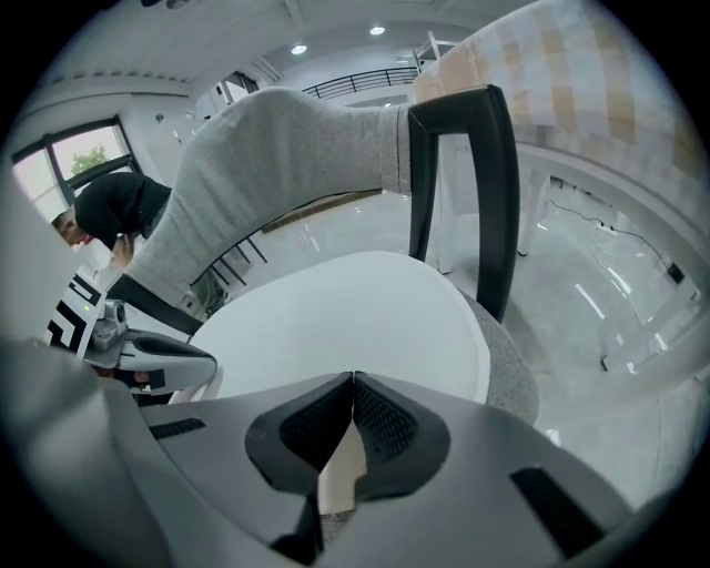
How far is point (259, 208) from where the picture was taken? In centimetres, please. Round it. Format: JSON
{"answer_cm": 29}

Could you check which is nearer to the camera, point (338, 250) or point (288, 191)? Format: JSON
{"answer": "point (288, 191)"}

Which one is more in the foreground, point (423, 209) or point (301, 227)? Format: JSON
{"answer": "point (423, 209)"}

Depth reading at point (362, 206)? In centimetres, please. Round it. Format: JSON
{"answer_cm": 178}

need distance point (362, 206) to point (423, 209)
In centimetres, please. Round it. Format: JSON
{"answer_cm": 178}

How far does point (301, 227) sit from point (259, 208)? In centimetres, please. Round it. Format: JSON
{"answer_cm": 174}

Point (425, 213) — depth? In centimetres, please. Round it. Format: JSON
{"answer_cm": 20}

